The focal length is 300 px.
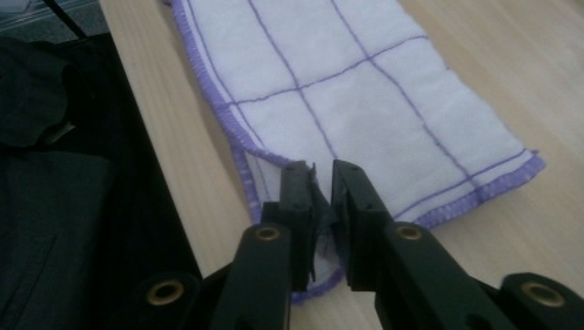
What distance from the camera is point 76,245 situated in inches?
7.97

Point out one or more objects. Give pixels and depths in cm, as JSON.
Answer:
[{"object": "cloth", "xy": [358, 103], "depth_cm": 16.1}]

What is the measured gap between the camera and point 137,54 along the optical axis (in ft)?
0.582

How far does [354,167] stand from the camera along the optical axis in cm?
9.9

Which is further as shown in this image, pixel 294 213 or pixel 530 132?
pixel 530 132

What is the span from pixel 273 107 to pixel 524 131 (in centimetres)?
13.7

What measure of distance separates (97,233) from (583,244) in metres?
0.282

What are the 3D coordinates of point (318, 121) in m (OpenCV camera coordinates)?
(0.014, -0.022, 0.156)

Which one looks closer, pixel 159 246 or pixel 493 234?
pixel 493 234

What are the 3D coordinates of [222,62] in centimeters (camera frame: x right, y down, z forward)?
(-3.9, -5.7, 16.7)

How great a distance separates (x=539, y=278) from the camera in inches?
2.22

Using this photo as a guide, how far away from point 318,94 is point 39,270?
0.689 feet

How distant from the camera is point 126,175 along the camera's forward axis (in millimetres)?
237

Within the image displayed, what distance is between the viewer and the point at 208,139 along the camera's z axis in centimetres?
15.5

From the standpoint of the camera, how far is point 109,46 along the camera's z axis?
28.3cm

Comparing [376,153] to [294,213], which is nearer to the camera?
[294,213]

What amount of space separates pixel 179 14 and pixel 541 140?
0.217 meters

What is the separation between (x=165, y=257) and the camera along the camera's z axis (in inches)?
8.53
